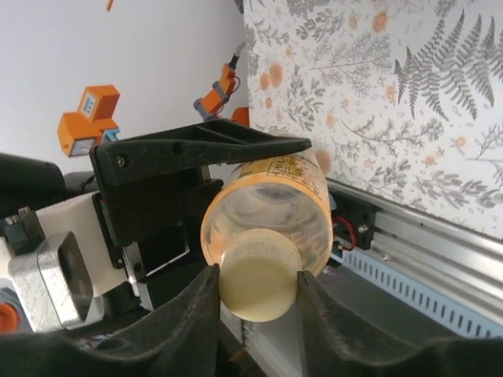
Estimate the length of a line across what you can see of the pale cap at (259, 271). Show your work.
Physical size ≈ 3.5 cm
Opposite edges: (251, 321), (266, 229)
Size in pixels = √((266 − 251)² + (321 − 229)²) = 93 px
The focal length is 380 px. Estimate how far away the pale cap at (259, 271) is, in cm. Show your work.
Depth = focal length × physical size / size in pixels = 380 × 3.5 / 93 = 14.3 cm
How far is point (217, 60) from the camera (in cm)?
75.3
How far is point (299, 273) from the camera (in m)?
0.139
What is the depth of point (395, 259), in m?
0.507
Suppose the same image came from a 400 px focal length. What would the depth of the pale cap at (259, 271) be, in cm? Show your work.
Depth = focal length × physical size / size in pixels = 400 × 3.5 / 93 = 15.1 cm
